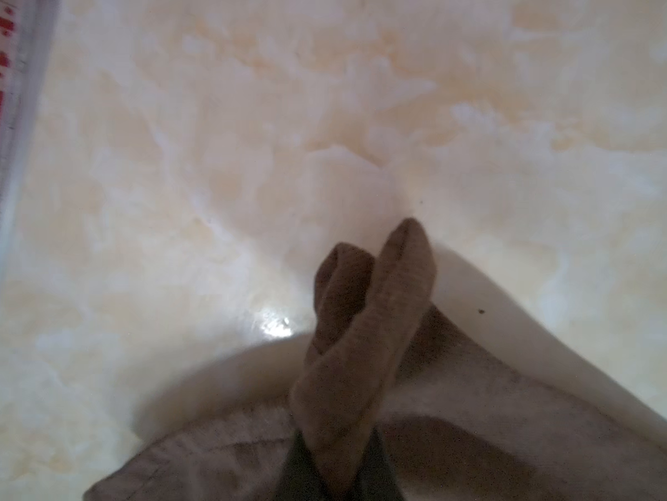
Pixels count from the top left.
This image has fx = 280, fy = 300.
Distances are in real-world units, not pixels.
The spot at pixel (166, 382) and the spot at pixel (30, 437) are 100mm apart.
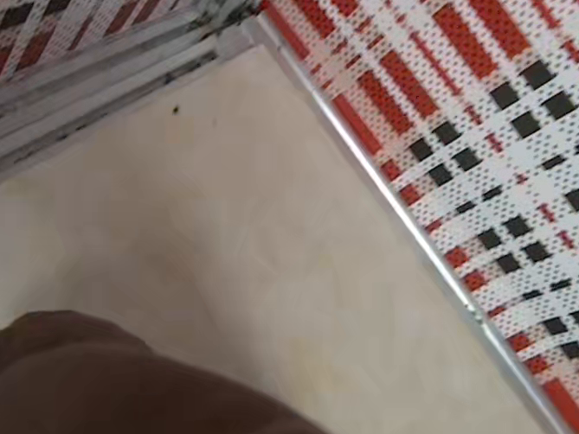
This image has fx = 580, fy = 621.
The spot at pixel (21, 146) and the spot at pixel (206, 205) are 123mm apart.
